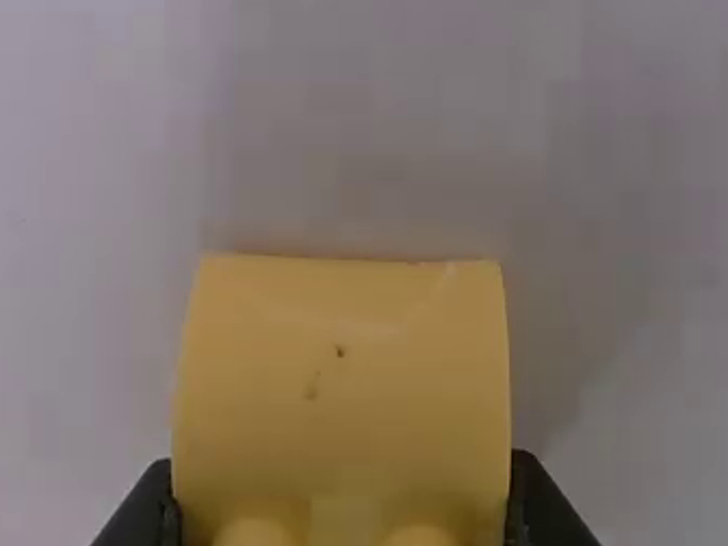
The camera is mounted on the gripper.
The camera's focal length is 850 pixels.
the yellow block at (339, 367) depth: 81 millimetres.
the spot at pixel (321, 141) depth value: 86 millimetres.
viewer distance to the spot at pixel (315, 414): 80 millimetres.
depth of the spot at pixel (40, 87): 86 millimetres.
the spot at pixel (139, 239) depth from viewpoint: 94 millimetres.
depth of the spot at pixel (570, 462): 103 millimetres.
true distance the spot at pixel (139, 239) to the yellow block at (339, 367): 29 millimetres.
